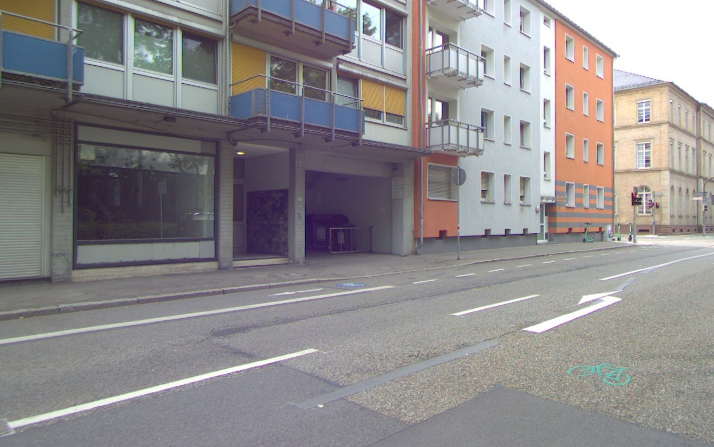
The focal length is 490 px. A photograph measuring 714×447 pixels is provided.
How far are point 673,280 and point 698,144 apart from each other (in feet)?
188

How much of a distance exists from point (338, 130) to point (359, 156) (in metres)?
3.43

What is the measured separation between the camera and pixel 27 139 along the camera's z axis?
9.62m

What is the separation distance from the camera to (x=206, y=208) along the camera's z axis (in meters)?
13.1

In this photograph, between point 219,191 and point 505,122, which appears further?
point 505,122

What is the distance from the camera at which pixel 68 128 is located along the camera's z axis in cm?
1003

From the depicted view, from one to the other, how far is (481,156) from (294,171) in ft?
35.7

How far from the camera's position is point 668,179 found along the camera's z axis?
164 ft

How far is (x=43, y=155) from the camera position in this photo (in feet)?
32.3

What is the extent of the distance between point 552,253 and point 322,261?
33.9ft

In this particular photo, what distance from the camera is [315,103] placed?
13474 mm

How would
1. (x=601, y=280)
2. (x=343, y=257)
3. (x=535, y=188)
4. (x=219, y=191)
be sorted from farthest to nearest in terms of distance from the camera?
1. (x=535, y=188)
2. (x=343, y=257)
3. (x=219, y=191)
4. (x=601, y=280)

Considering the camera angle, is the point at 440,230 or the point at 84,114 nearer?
the point at 84,114

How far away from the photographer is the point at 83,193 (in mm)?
20140

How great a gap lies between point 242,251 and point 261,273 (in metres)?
3.31

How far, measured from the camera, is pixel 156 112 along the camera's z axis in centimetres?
1076

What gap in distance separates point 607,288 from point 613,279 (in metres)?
1.57

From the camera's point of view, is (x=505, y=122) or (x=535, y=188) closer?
(x=505, y=122)

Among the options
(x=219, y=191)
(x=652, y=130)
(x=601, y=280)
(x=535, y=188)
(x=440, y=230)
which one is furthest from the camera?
(x=652, y=130)

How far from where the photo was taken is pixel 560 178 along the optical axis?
29.2 meters

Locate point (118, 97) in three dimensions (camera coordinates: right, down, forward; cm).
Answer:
(-502, -253, 997)

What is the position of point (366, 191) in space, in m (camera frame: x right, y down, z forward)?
(0.35, -1.22, 19.95)

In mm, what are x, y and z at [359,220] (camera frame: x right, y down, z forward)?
(70, -121, 20206)
